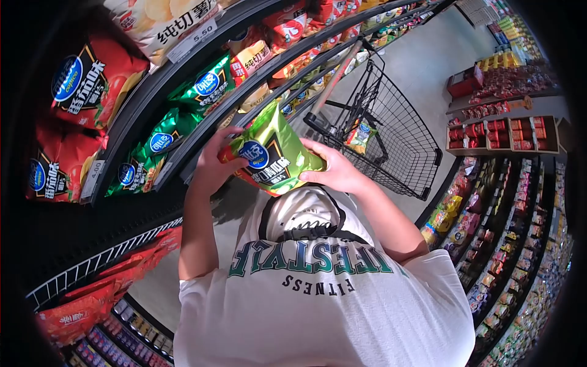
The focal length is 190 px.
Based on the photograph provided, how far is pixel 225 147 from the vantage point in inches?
12.47

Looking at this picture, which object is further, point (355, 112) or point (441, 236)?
point (441, 236)

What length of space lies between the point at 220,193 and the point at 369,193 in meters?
1.155

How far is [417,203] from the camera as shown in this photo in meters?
1.560

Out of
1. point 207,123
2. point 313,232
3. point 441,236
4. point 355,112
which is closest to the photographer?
point 313,232

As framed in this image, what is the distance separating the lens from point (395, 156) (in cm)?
103.6

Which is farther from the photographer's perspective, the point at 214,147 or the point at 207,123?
the point at 207,123

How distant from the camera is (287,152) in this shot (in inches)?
12.19

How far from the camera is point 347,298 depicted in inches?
7.93

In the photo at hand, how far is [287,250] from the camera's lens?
286 mm

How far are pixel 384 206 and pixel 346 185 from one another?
3.53 inches

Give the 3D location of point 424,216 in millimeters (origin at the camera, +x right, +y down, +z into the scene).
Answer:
(1249, 232, 1459)

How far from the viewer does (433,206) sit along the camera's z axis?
1.482 m

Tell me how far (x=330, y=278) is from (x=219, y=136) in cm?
28.8

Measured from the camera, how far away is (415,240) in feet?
1.104

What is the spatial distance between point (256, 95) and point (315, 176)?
0.436 m

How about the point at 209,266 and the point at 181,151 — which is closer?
the point at 209,266

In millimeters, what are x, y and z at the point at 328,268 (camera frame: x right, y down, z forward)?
(52, 113, 256)

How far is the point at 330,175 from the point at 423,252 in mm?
278

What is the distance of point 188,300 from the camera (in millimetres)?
274

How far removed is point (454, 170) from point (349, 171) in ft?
7.069

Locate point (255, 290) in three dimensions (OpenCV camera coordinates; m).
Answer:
(-0.051, 0.134, 0.229)

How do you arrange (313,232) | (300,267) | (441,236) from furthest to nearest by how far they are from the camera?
(441,236) > (313,232) > (300,267)
